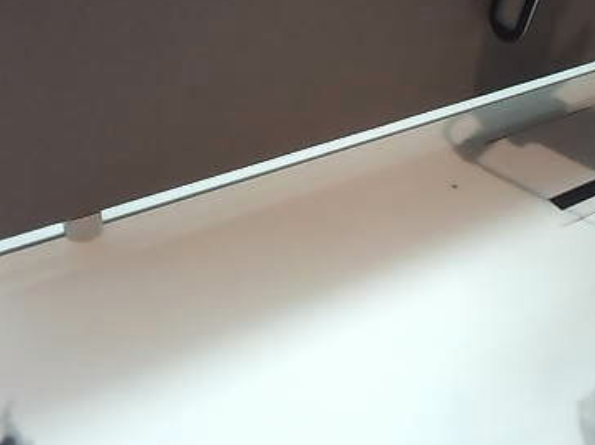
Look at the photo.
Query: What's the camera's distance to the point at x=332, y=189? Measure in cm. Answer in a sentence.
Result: From the lens, the point at x=332, y=189 is about 55.7cm away.
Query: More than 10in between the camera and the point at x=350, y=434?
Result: yes
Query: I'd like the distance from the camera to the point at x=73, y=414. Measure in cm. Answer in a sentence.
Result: The range from the camera to the point at x=73, y=414 is 41.3cm.
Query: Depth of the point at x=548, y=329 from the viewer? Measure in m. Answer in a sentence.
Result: The camera sees the point at x=548, y=329 at a depth of 0.473m.
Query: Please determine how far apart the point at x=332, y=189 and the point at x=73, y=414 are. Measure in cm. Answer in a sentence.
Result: Measured point to point, the point at x=332, y=189 and the point at x=73, y=414 are 23.6cm apart.
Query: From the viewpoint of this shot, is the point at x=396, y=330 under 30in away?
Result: yes
